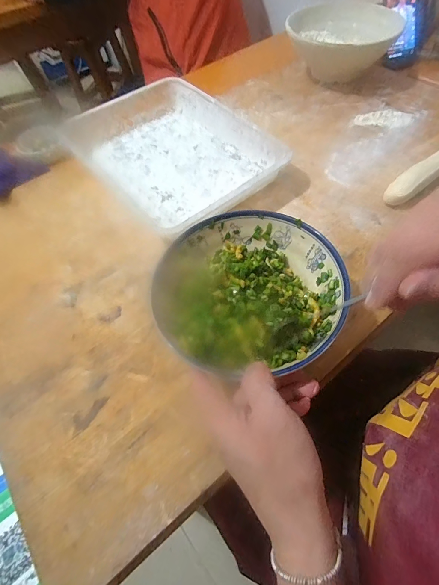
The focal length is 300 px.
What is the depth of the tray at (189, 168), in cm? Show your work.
Edge pixels: (59, 129), (290, 158)
Real span ≈ 36.3 cm
Apparent span = √((290 − 59)² + (158 − 129)²) = 233 px
Depth = focal length × real span ÷ apparent span = 300 × 36.3 ÷ 233 = 46.7 cm
